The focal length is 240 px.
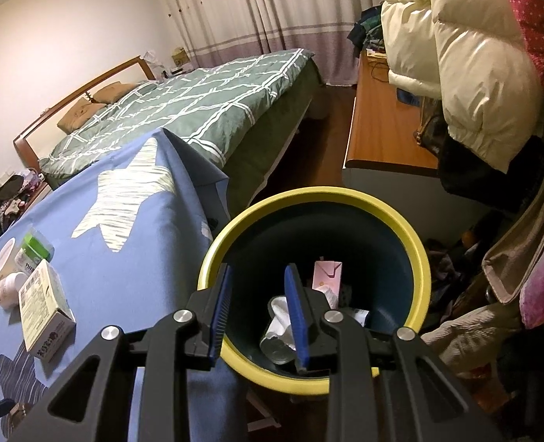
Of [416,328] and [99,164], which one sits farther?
[99,164]

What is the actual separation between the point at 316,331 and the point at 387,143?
59.6cm

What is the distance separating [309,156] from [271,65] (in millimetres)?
706

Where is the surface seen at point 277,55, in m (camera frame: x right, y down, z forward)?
(0.070, -1.367, 1.644)

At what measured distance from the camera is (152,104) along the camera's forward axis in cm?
144.9

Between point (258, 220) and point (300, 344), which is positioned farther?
point (258, 220)

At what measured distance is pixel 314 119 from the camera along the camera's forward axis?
6.759 feet

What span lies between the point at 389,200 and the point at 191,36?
3371 mm

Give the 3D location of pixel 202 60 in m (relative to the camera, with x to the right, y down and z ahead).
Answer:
(-0.931, -2.208, 2.655)

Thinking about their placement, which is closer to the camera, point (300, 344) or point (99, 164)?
point (300, 344)

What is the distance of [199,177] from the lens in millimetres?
503

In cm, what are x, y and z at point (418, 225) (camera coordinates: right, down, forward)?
(40.5, 1.6, 57.1)

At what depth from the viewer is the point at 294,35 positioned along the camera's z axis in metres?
2.128

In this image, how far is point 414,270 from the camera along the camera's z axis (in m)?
0.205

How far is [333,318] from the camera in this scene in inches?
3.11

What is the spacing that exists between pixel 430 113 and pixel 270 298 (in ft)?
1.750

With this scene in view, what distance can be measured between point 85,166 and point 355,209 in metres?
1.371

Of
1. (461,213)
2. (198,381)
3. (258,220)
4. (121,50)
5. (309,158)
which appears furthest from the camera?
(121,50)

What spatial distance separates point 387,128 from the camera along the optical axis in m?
0.594

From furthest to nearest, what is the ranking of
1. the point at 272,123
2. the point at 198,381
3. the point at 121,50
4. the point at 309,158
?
1. the point at 121,50
2. the point at 309,158
3. the point at 272,123
4. the point at 198,381

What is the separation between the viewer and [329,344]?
7.0cm

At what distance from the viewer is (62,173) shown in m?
1.156

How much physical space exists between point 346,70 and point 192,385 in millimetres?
2906
